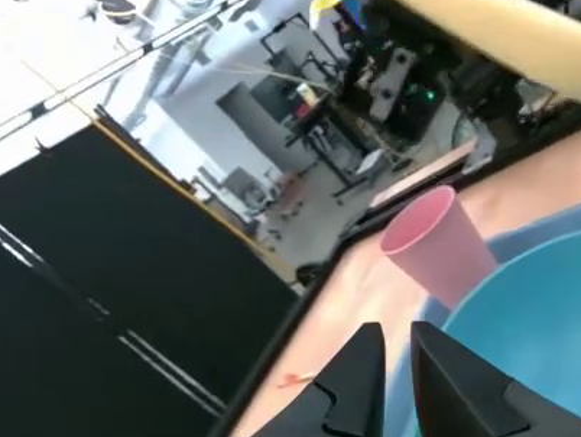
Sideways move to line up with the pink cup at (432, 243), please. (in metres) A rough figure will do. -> right 0.06 metres
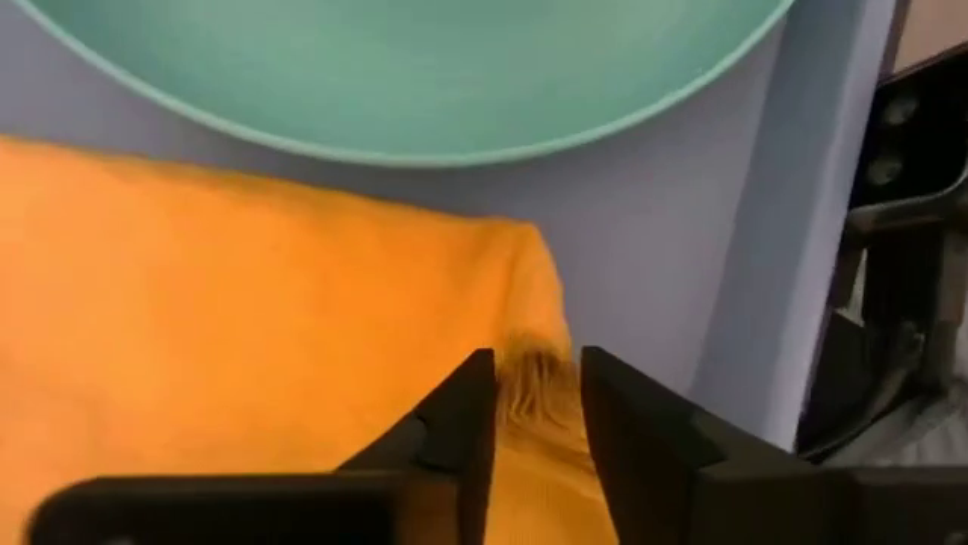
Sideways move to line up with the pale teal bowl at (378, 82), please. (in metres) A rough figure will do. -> left 0.04 metres
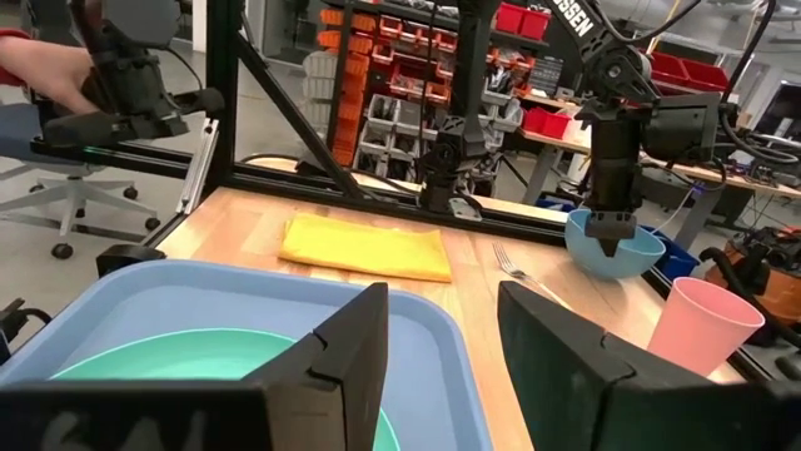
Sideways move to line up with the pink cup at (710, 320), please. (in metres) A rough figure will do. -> right 0.29 metres
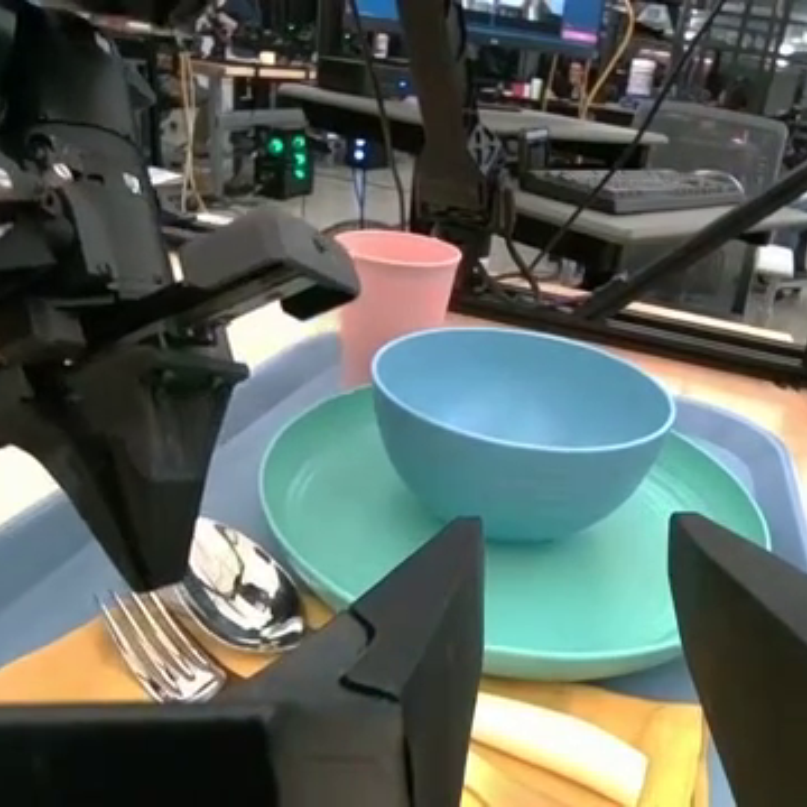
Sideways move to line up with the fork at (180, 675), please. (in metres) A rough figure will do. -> left 0.13 metres
